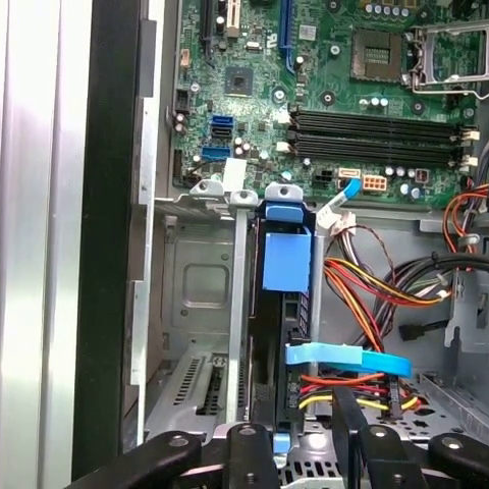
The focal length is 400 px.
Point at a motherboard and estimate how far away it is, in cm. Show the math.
Pixel: (294, 94)
Edge pixels: (175, 92), (475, 105)
Size in pixels = √((475 - 175)² + (105 - 92)²) = 300 px
True size ≈ 24.4 cm
Distance = focal length × true size / size in pixels = 400 × 24.4 / 300 = 32.5 cm
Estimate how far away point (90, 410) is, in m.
0.162
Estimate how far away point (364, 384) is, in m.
0.191
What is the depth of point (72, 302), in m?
0.332
